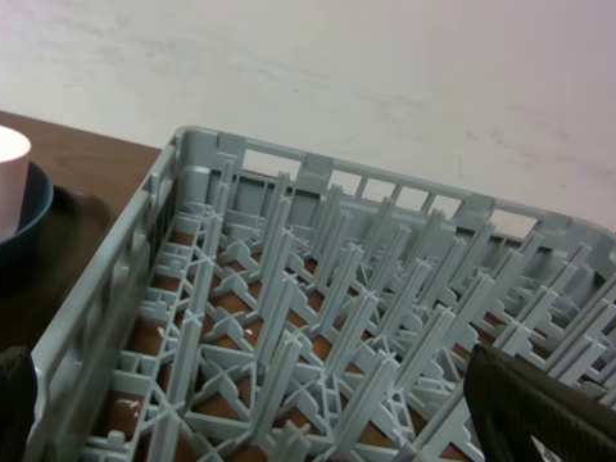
Looking through the camera, the large grey plastic dishwasher rack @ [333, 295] is about 34 centimeters away.
The lateral offset of the large grey plastic dishwasher rack from the gripper fingertips is 6 centimeters right.
